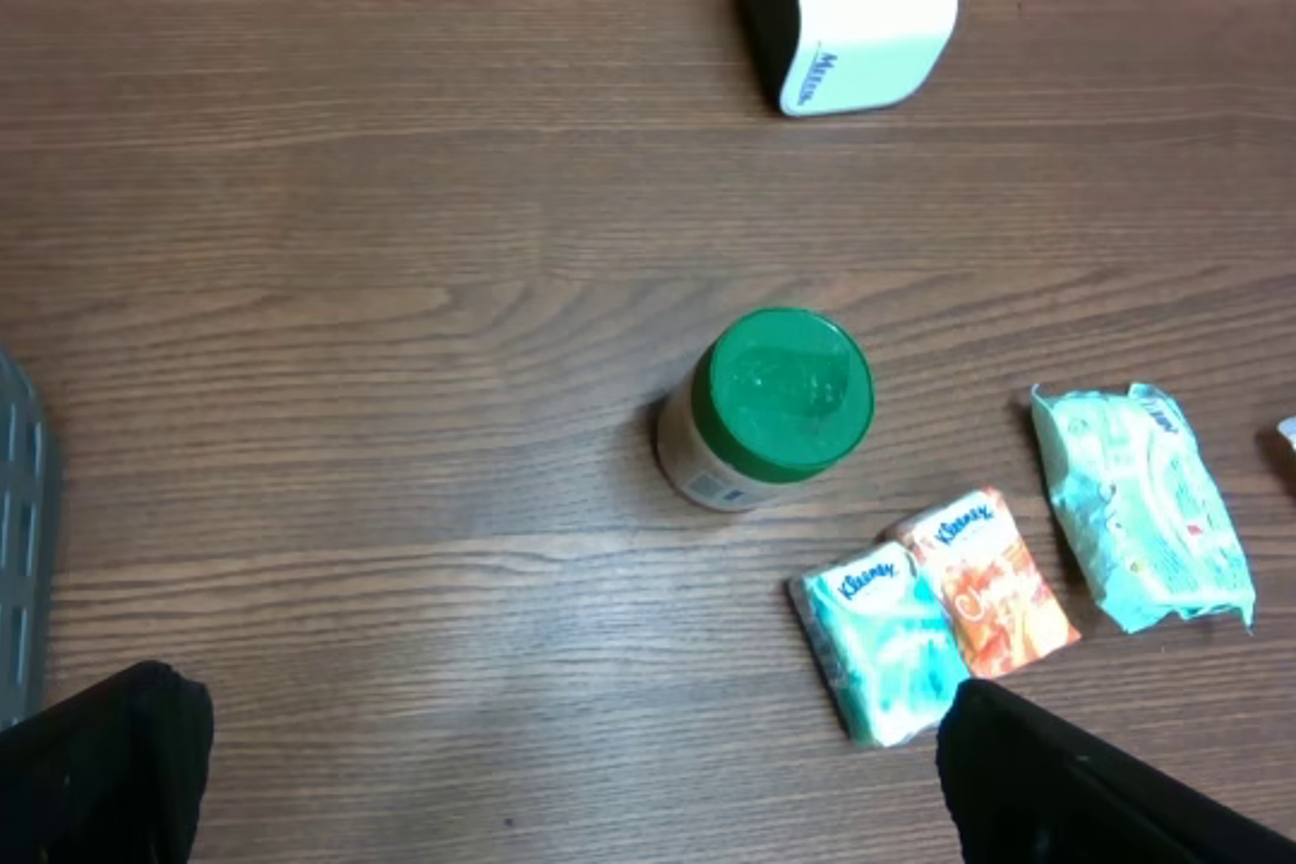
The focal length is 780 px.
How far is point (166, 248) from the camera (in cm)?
36.4
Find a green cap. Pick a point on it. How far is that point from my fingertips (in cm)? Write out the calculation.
Where the fingertips would meet: at (562, 710), depth: about 9.5 cm
Green cap: at (786, 375), depth: about 29.2 cm
Ahead = object depth - fingertip depth = 29.2 - 9.5 = 19.7 cm
Right of the fingertips: about 8.2 cm
Down from the fingertips: about -5.6 cm
Total distance = sqrt(ahead^2 + right^2 + down^2) = sqrt(19.7^2 + 8.2^2 + (-5.6)^2) = 22.1 cm
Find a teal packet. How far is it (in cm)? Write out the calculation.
Position in the image: (870, 610)
Edges: (848, 563), (921, 730)
Size in pixels = sqrt((921 - 848)^2 + (730 - 563)^2) = 182 px
Physical size: about 7.3 cm
Depth = focal length * physical size / size in pixels = 780 * 7.3 / 182 = 31.3 cm
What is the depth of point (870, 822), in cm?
33.2
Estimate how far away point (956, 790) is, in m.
0.093
